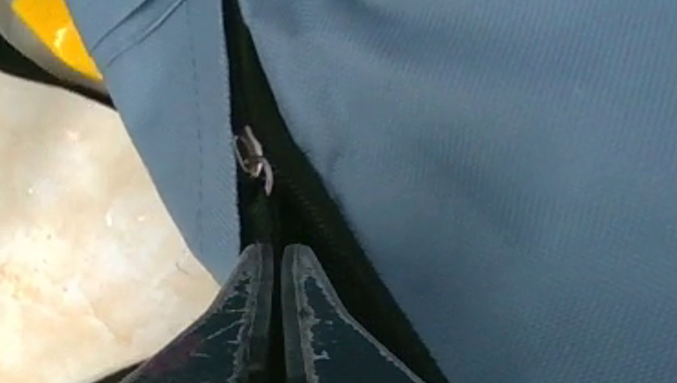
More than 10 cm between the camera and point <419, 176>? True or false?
True.
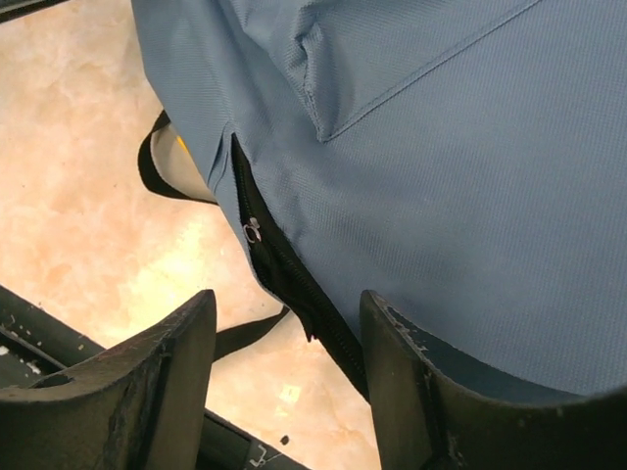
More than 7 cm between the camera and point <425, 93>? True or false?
True.
